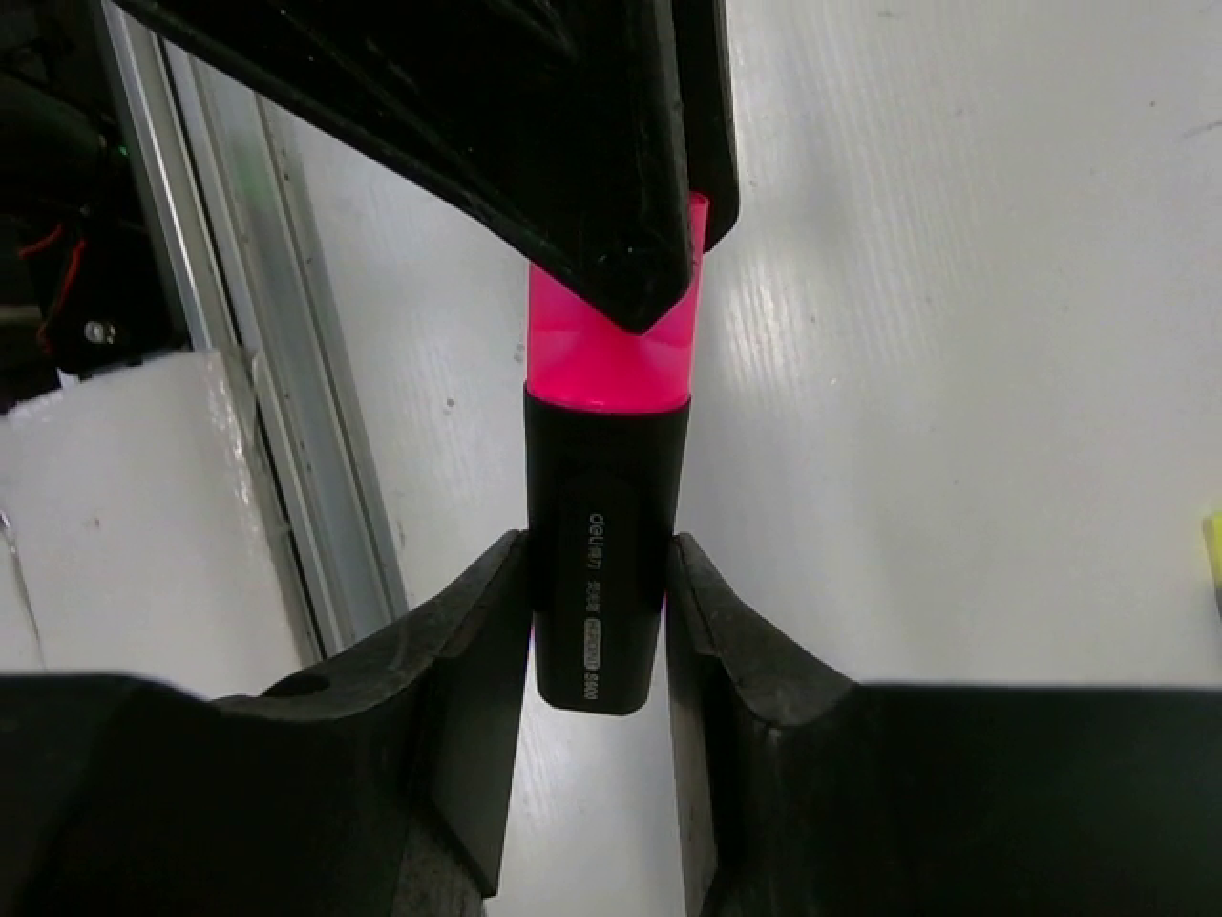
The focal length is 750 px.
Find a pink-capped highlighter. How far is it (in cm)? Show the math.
Position in the image: (608, 390)
Edges: (527, 442), (681, 457)
Span in the image = sqrt((681 - 527)^2 + (457 - 442)^2) = 155 px
Real span ≈ 2.7 cm
Depth = focal length * real span / span in the image = 750 * 2.7 / 155 = 13.1 cm
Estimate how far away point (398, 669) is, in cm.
8.1
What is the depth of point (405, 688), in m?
0.07
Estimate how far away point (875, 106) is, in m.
0.31
